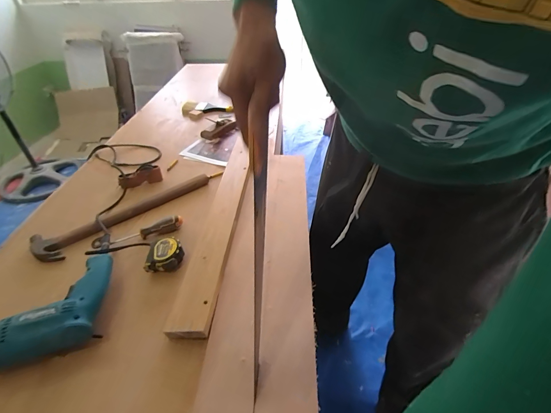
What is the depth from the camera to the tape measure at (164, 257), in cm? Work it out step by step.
Edges: (147, 254), (184, 254)
Physical size parallel to the image plane ≈ 7.8 cm
Size in the image = 184 − 147 = 37 px
Focal length ≈ 300 px
Depth = focal length × physical size / size in the image = 300 × 7.8 / 37 = 63.2 cm
